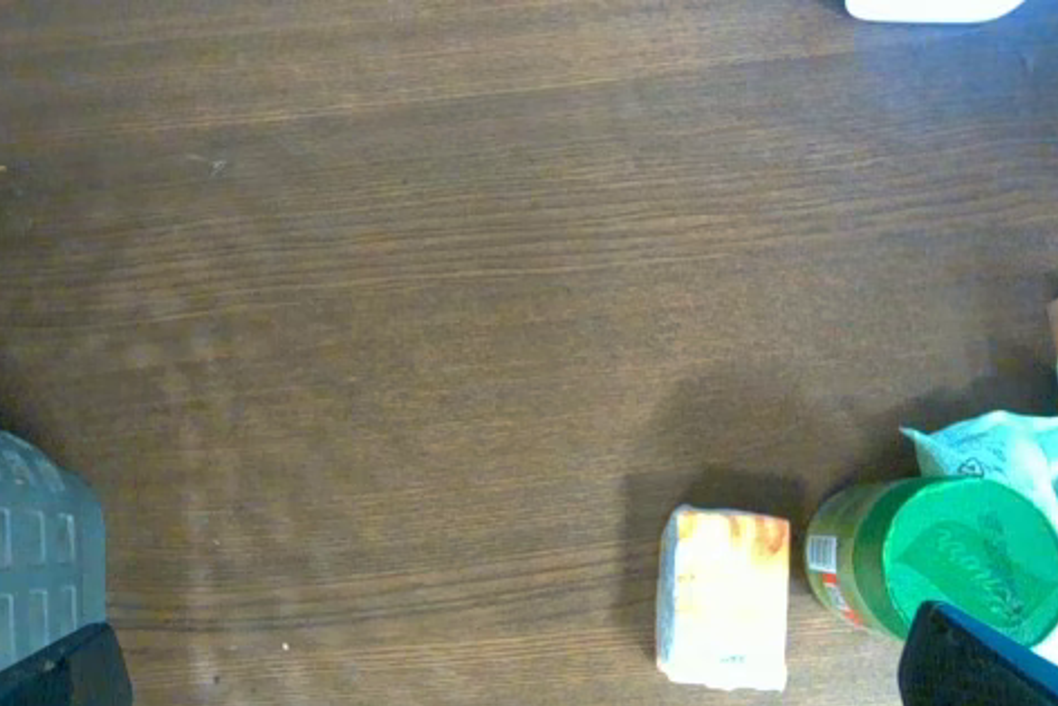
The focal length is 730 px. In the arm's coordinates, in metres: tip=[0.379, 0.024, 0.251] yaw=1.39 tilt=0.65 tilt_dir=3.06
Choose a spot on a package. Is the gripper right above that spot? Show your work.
Package: pixel (722, 604)
Spot straight below the gripper: (536, 578)
Error right in the image ≈ 0.082 m
Error up in the image ≈ -0.008 m
Image right, in the arm's axes = (cos(yaw), sin(yaw)) = (cos(1.39), sin(1.39)) = (0.180, 0.984)
Image up, in the arm's axes = (-sin(yaw), cos(yaw)) = (-0.984, 0.180)
Move = error right × image right + error up × image up = 0.082 × (0.180, 0.984) + (-0.008) × (-0.984, 0.180) = (0.023, 0.079) m
Target = tip + move = (0.379, 0.024) + (0.023, 0.079) = (0.402, 0.103) m
Length of the move = √(0.023² + 0.079²) = 0.082 m
Lined up (within 0.02 m)? 0.082 ≥ 0.02, so no
